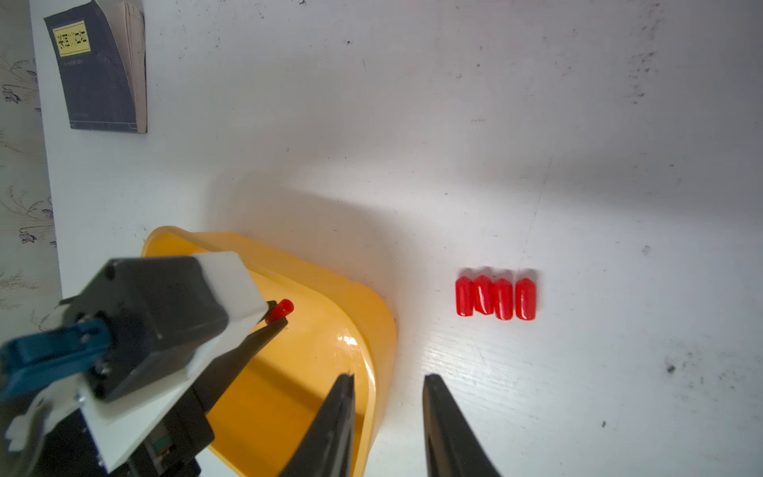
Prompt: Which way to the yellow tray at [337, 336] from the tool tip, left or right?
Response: Left.

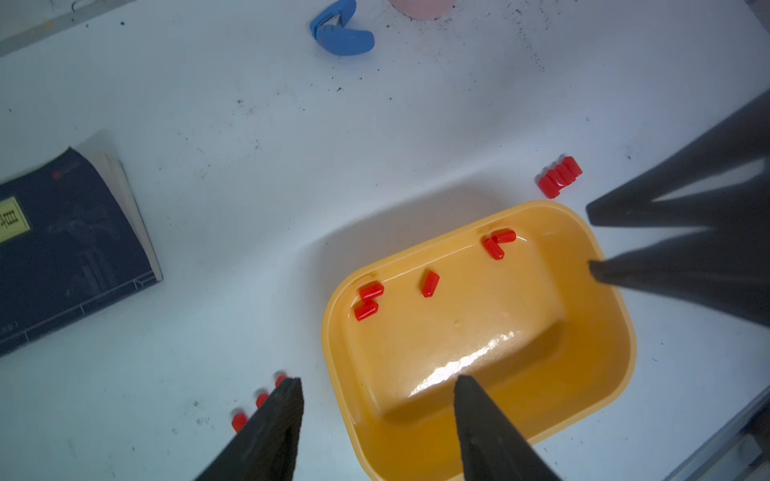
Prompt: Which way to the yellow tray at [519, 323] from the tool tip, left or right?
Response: Right.

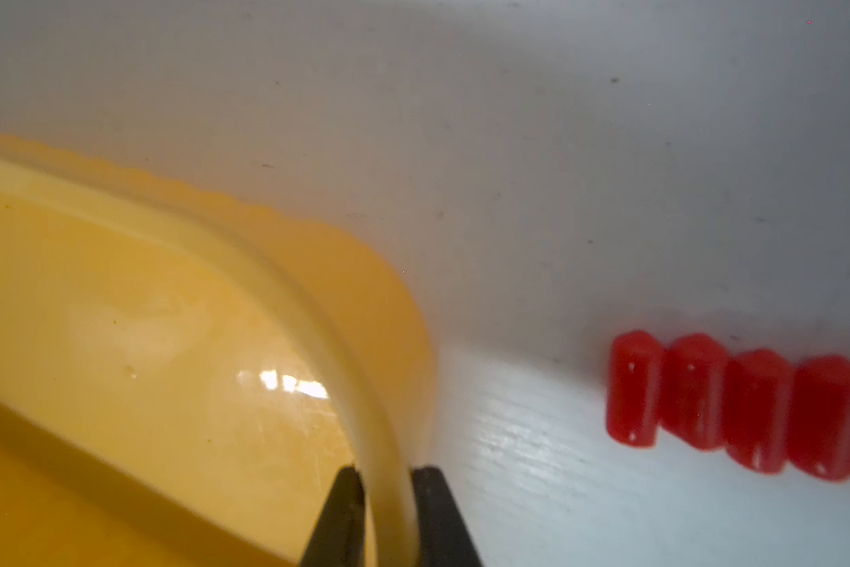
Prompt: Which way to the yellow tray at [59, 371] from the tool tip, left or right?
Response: Left.

